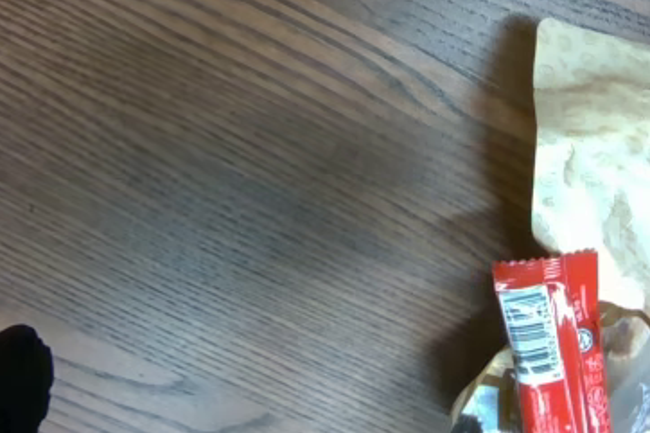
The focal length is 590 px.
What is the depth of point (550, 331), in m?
0.190
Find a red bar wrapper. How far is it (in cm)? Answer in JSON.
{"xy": [544, 286], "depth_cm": 18.8}
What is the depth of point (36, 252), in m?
0.226
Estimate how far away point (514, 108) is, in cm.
22.0
